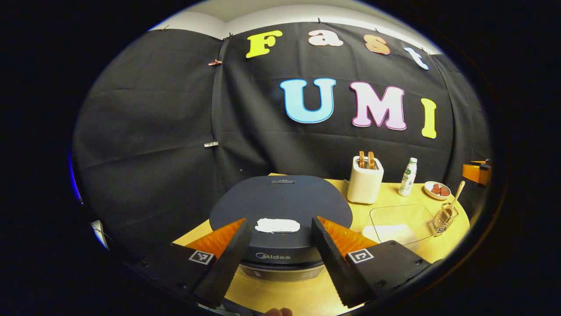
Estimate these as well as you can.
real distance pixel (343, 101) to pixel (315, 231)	0.756 metres
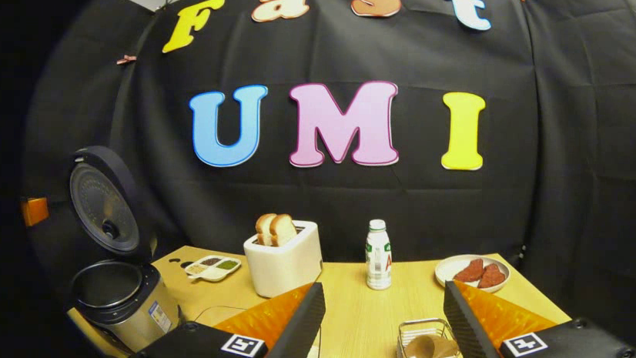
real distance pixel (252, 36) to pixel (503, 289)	1.221 metres
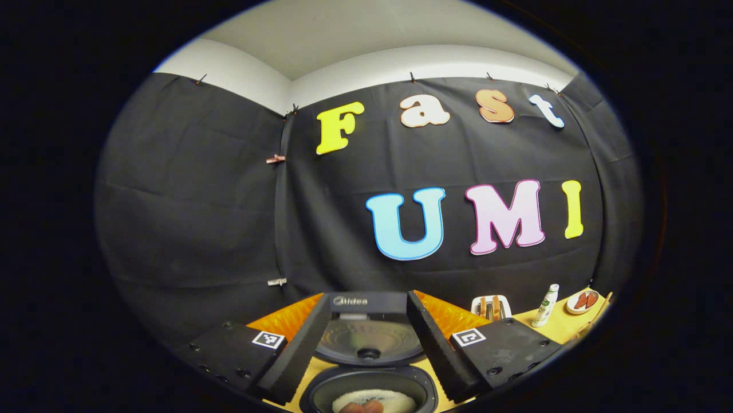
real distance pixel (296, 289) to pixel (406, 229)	0.663 metres
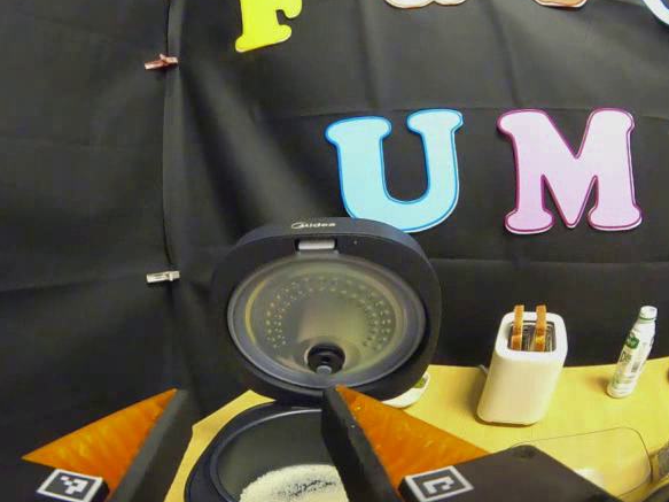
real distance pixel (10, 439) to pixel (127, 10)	1.418 metres
